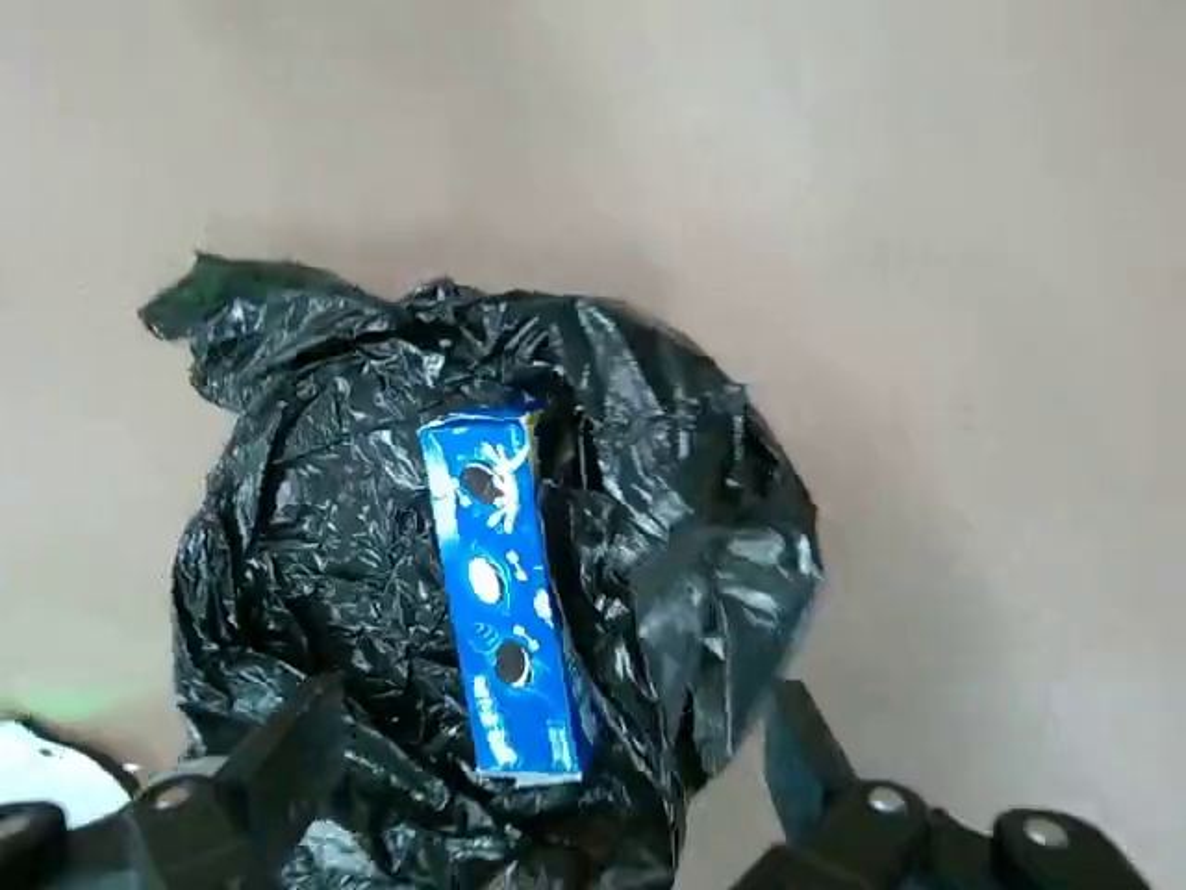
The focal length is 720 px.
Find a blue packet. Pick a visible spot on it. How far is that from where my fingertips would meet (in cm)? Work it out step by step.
Where the fingertips would meet: at (558, 688), depth ≈ 15.6 cm
Blue packet: at (532, 724), depth ≈ 34.0 cm
Ahead = object depth - fingertip depth = 34.0 - 15.6 = 18.4 cm
Right of the fingertips ≈ -2.2 cm
Down from the fingertips ≈ 7.7 cm
Distance = √(ahead² + right² + down²) = √(18.4² + (-2.2)² + 7.7²) = 20.1 cm
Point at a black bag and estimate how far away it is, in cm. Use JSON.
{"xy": [306, 573], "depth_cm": 42.5}
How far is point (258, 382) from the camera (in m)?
0.407
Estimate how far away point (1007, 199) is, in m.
0.300
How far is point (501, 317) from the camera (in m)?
0.313
